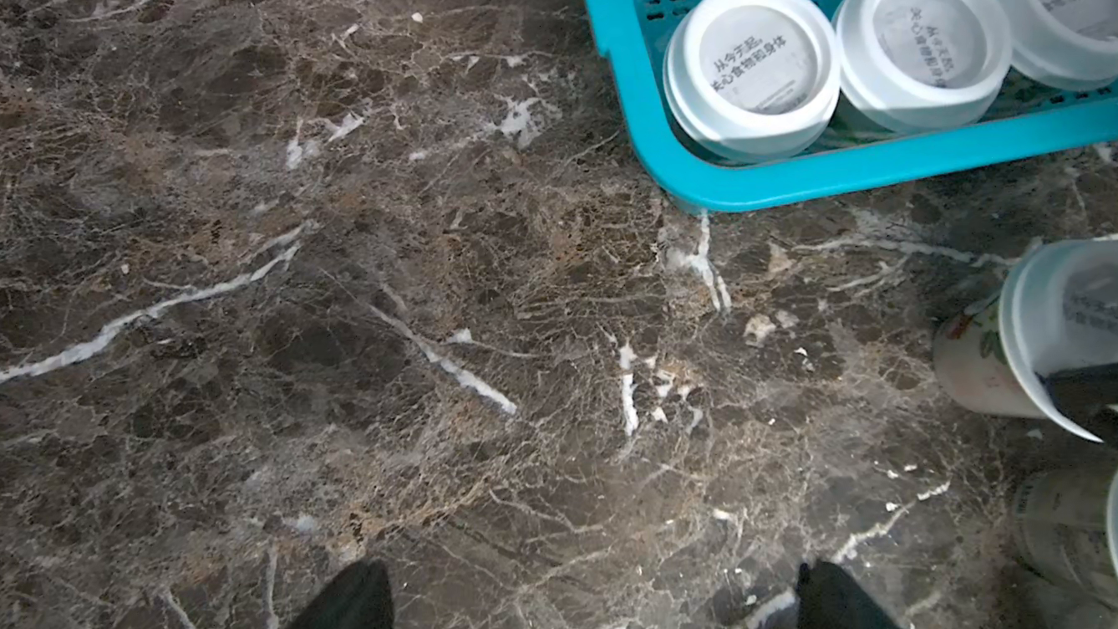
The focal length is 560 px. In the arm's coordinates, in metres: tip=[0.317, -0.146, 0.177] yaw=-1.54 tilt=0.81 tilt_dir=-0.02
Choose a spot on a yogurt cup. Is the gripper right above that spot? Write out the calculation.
Yogurt cup: pixel (749, 61)
Going straight down, the gripper lands at: (574, 519)
Gap right in the image ≈ 0.069 m
Gap up in the image ≈ 0.167 m
Image right, in the arm's axes = (cos(yaw), sin(yaw)) = (cos(-1.54), sin(-1.54)) = (0.031, -1.000)
Image up, in the arm's axes = (-sin(yaw), cos(yaw)) = (1.000, 0.031)
Move = gap right · image right + gap up · image up = 0.069 · (0.031, -1.000) + 0.167 · (1.000, 0.031) = (0.169, -0.064) m
New position = tip + move = (0.317, -0.146) + (0.169, -0.064) = (0.486, -0.210) m
Length of the move = √(0.169² + (-0.064)²) = 0.181 m
Lined up (within 0.02 m)? 0.181 ≥ 0.02, so no
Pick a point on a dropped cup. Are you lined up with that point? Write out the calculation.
Dropped cup: pixel (1095, 301)
Going straight down, the gripper lands at: (574, 519)
Gap right in the image ≈ 0.198 m
Gap up in the image ≈ 0.075 m
Image right, in the arm's axes = (cos(yaw), sin(yaw)) = (cos(-1.54), sin(-1.54)) = (0.031, -1.000)
Image up, in the arm's axes = (-sin(yaw), cos(yaw)) = (1.000, 0.031)
Move = gap right · image right + gap up · image up = 0.198 · (0.031, -1.000) + 0.075 · (1.000, 0.031) = (0.081, -0.196) m
New position = tip + move = (0.317, -0.146) + (0.081, -0.196) = (0.398, -0.342) m
Length of the move = √(0.081² + (-0.196)²) = 0.212 m
Lined up (within 0.02 m)? 0.212 ≥ 0.02, so no
